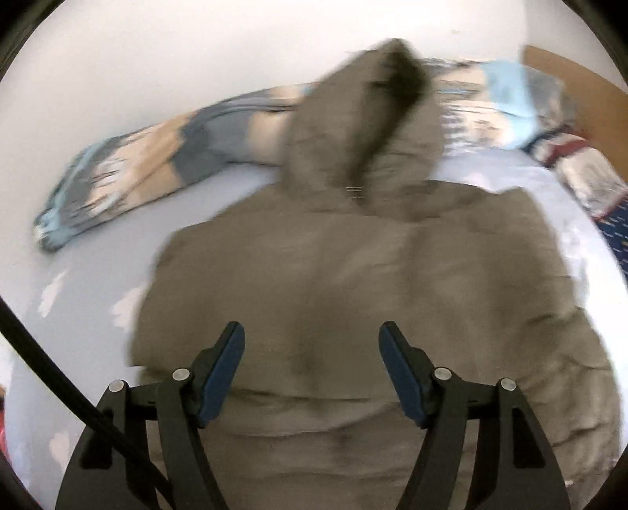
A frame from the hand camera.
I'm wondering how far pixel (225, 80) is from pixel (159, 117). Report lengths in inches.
12.2 in

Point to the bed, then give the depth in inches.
(104, 261), 12.2 in

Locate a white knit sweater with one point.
no white knit sweater in this image

